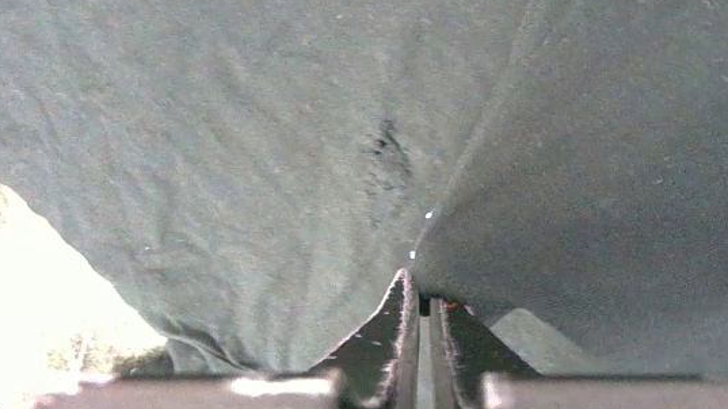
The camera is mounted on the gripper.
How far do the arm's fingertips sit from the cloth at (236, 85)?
108 millimetres.
